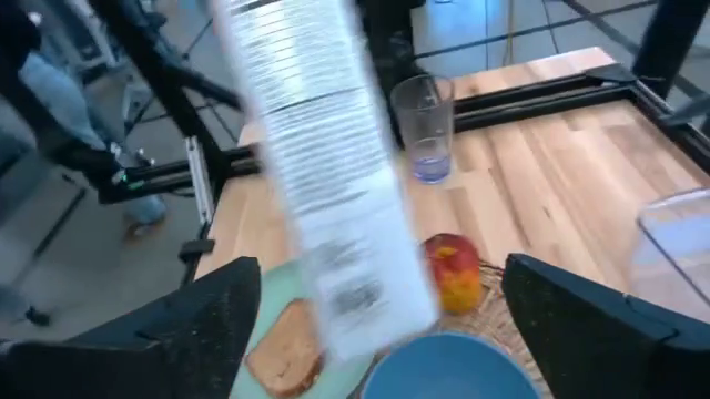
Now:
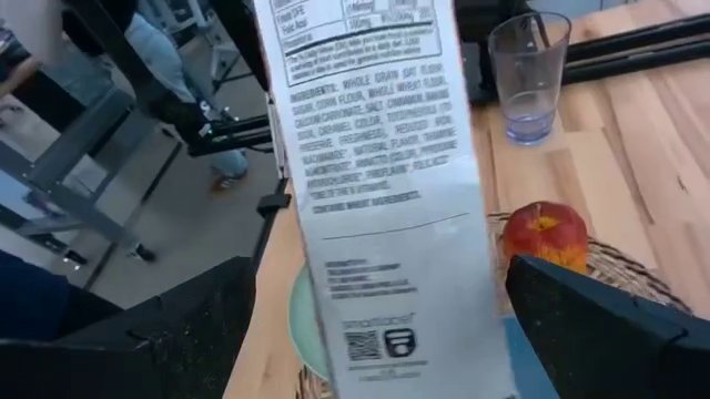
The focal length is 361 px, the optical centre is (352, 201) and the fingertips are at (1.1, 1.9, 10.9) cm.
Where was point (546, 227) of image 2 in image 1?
[446, 256]
